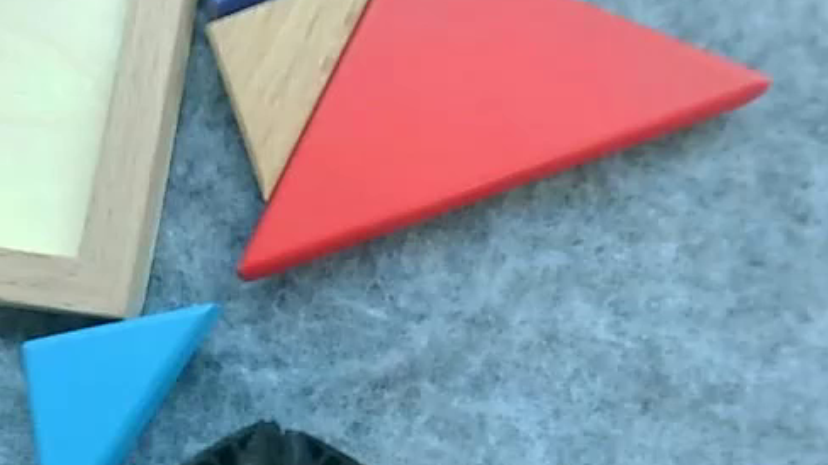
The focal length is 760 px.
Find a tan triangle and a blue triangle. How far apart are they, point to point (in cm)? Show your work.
Tan triangle: at (280, 46), depth ≈ 13.4 cm
Blue triangle: at (99, 380), depth ≈ 12.9 cm
Gap in the image plane ≈ 6.5 cm
Depth gap = 13.4 - 12.9 = 0.5 cm
Distance = √(gap in the image plane² + depth gap²) = √(6.5² + 0.5²) = 6.5 cm
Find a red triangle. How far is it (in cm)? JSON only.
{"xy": [479, 80], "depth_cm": 13.0}
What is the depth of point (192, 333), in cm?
13.0
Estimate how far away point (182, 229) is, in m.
0.140
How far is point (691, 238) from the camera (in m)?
0.134
